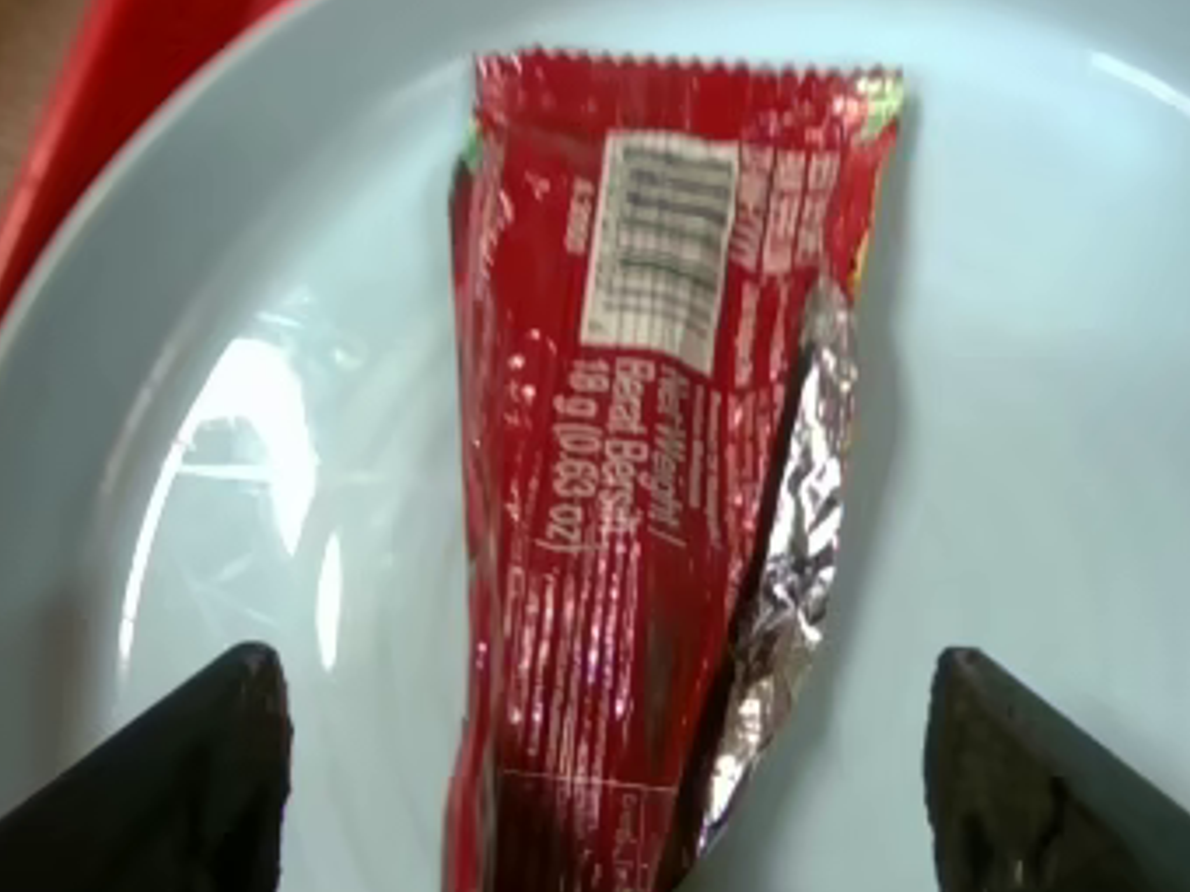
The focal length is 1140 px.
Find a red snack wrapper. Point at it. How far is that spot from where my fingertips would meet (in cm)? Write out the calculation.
Where the fingertips would meet: at (603, 700), depth ≈ 9.5 cm
Red snack wrapper: at (666, 183), depth ≈ 14.2 cm
Forward = object depth - fingertip depth = 14.2 - 9.5 = 4.7 cm
Right of the fingertips ≈ 0.8 cm
Down from the fingertips ≈ -4.7 cm
Distance = sqrt(forward^2 + right^2 + down^2) = sqrt(4.7^2 + 0.8^2 + (-4.7)^2) = 6.7 cm
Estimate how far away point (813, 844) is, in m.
0.128
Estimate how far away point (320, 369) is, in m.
0.153
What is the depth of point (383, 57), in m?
0.156
